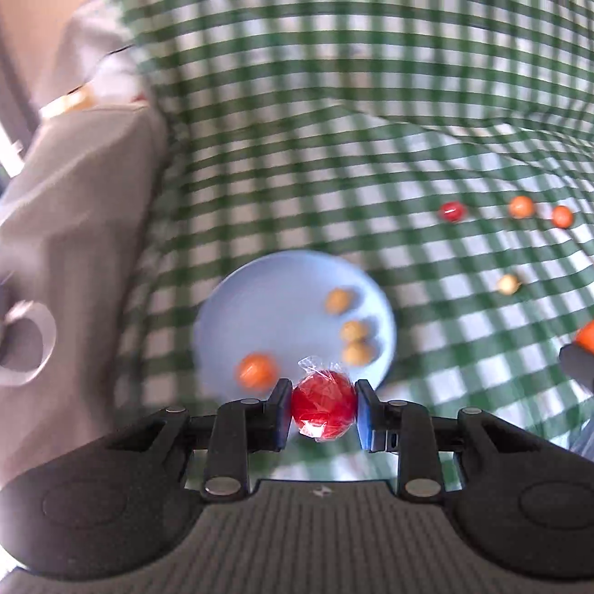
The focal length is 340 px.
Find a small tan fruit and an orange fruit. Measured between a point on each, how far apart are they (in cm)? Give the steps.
Small tan fruit: at (509, 283), depth ≈ 37.7 cm
Orange fruit: at (257, 370), depth ≈ 29.7 cm
Difference in the image plane ≈ 29.9 cm
Depth difference = 37.7 - 29.7 = 8.0 cm
Straight-line distance = sqrt(difference in the image plane^2 + depth difference^2) = sqrt(29.9^2 + 8.0^2) = 31.0 cm
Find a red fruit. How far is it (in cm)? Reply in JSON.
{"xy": [453, 211], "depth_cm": 43.8}
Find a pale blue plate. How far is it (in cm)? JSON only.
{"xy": [266, 296], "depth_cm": 36.9}
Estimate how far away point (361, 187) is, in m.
0.474
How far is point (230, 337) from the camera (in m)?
0.340
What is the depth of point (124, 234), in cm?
34.3
